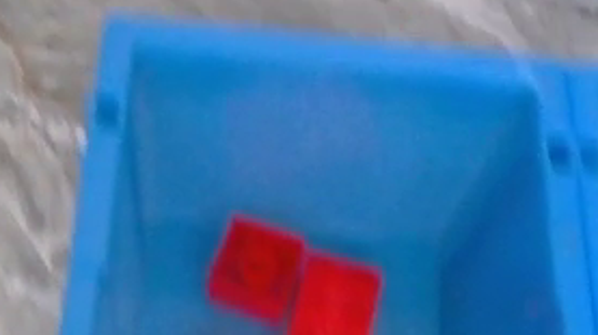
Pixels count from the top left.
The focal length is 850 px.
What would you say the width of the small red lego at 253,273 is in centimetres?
3.2
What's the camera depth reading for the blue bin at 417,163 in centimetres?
32.0
